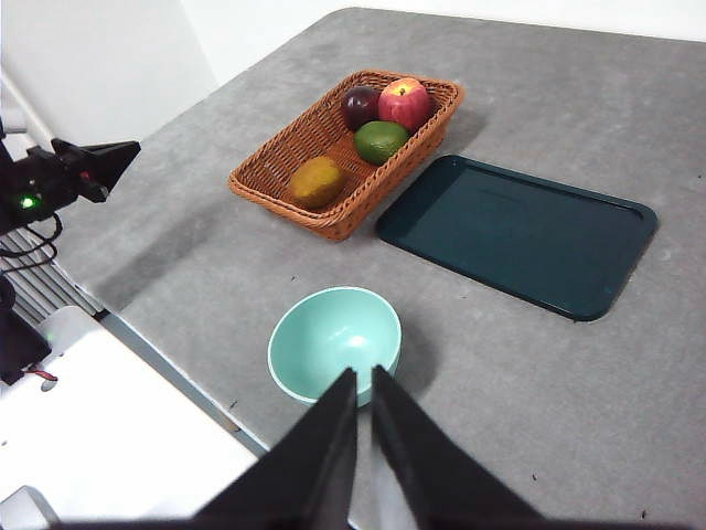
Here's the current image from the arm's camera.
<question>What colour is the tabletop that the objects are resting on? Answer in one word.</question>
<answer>Grey</answer>
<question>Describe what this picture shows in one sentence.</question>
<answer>A wicker basket of fruit, a dark rectangular tray and a light teal bowl sit on a grey tabletop, with dark gripper fingers at the bottom edge and part of a black robotic device at the left.</answer>
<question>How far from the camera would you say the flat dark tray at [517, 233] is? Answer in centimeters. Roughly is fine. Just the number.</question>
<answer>54</answer>
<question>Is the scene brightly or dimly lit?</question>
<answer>The scene is brightly lit.</answer>
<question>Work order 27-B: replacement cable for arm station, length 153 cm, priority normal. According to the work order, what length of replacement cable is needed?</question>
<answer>The replacement cable needs to be 153 cm long.</answer>
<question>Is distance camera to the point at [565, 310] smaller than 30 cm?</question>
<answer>No</answer>
